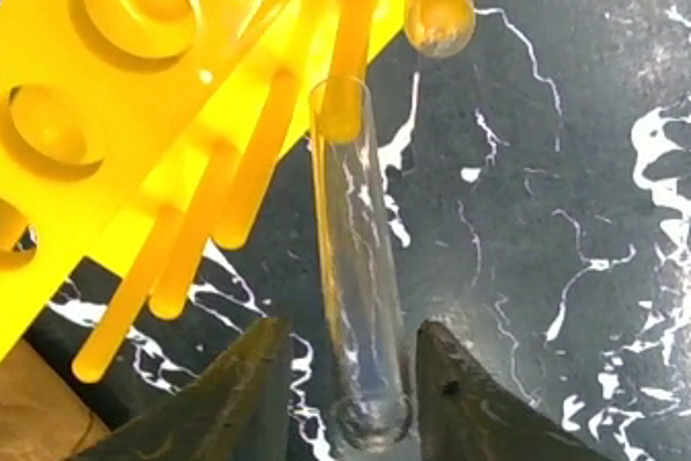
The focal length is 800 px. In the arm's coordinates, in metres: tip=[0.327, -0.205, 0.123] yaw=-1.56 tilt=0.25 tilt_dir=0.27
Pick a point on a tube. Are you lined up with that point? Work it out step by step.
Tube: at (361, 296)
Where the gripper would land: (381, 77)
Gap right in the image ≈ 0.002 m
Gap up in the image ≈ 0.019 m (measured parallel to the ground, though from here the point appears below the landing spot)
Image right, in the arm's axes = (cos(yaw), sin(yaw)) = (cos(-1.56), sin(-1.56)) = (0.011, -1.000)
Image up, in the arm's axes = (-sin(yaw), cos(yaw)) = (1.000, 0.011)
Move = gap right × image right + gap up × image up = 0.002 × (0.011, -1.000) + 0.019 × (1.000, 0.011) = (0.019, -0.002) m
New position = tip + move = (0.327, -0.205) + (0.019, -0.002) = (0.346, -0.207) m
Distance to move = √(0.019² + (-0.002)²) = 0.019 m
Lined up (within 0.02 m)? 0.019 < 0.02, so yes
